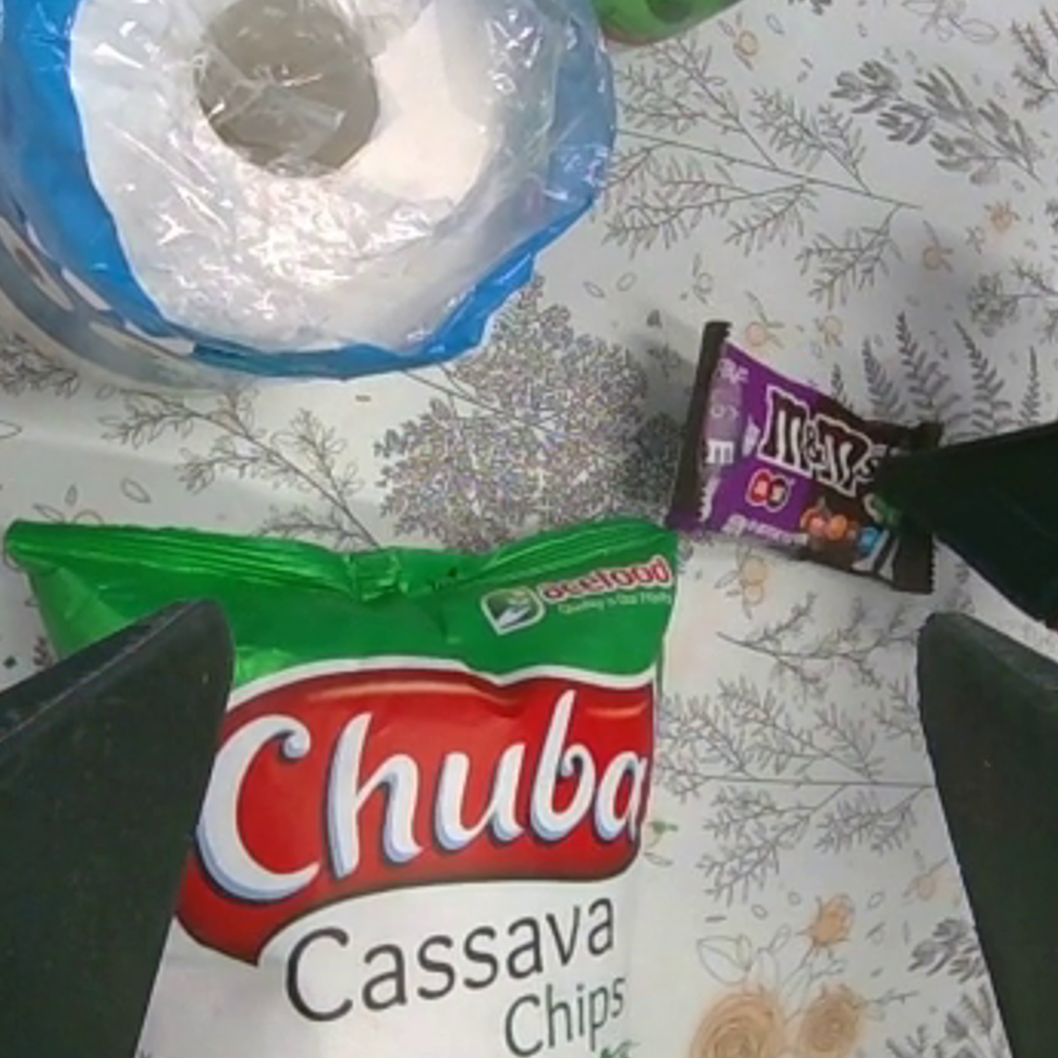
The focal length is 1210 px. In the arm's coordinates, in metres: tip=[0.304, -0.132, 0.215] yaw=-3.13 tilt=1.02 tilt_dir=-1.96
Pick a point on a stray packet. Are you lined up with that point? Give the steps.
Stray packet: pixel (381, 1035)
Going straight down, the gripper lands at: (222, 582)
Gap right in the picture ≈ 0.023 m
Gap up in the picture ≈ -0.093 m
Picture right, in the arm's axes = (cos(yaw), sin(yaw)) = (cos(-3.13), sin(-3.13)) = (-1.000, -0.012)
Picture up, in the arm's axes = (-sin(yaw), cos(yaw)) = (0.012, -1.000)
Move = gap right · picture right + gap up · picture up = 0.023 · (-1.000, -0.012) + (-0.093) · (0.012, -1.000) = (-0.024, 0.093) m
New position = tip + move = (0.304, -0.132) + (-0.024, 0.093) = (0.280, -0.039) m
Length of the move = √((-0.024)² + 0.093²) = 0.096 m
Lined up (within 0.02 m)? 0.096 ≥ 0.02, so no
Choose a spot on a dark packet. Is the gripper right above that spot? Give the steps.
Dark packet: pixel (777, 464)
Going straight down, the gripper lands at: (222, 582)
Gap right in the picture ≈ 0.176 m
Gap up in the picture ≈ 0.033 m
Picture right, in the arm's axes = (cos(yaw), sin(yaw)) = (cos(-3.13), sin(-3.13)) = (-1.000, -0.012)
Picture up, in the arm's axes = (-sin(yaw), cos(yaw)) = (0.012, -1.000)
Move = gap right · picture right + gap up · picture up = 0.176 · (-1.000, -0.012) + 0.033 · (0.012, -1.000) = (-0.176, -0.035) m
New position = tip + move = (0.304, -0.132) + (-0.176, -0.035) = (0.128, -0.167) m
Length of the move = √((-0.176)² + (-0.035)²) = 0.179 m
Lined up (within 0.02 m)? 0.179 ≥ 0.02, so no
